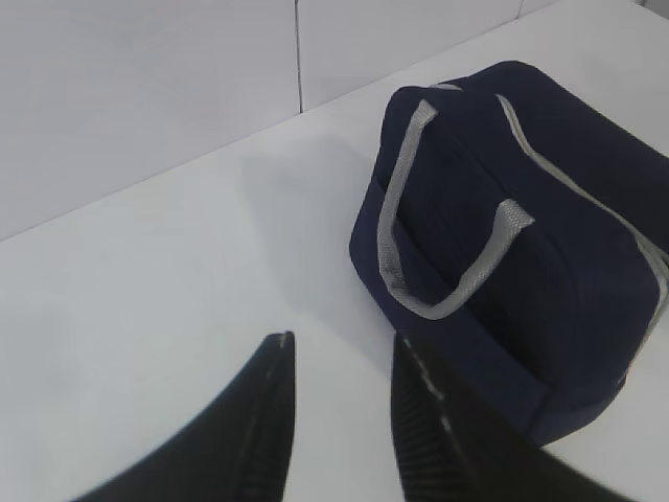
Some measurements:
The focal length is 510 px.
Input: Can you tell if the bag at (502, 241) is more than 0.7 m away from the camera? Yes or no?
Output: No.
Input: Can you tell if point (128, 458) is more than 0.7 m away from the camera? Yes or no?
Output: No.
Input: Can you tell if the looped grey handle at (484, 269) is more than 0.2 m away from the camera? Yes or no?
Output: Yes.
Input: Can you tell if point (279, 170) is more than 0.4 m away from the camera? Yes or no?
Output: Yes.
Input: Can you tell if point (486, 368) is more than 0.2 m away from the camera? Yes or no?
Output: Yes.
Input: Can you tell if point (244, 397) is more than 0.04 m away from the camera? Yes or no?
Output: Yes.
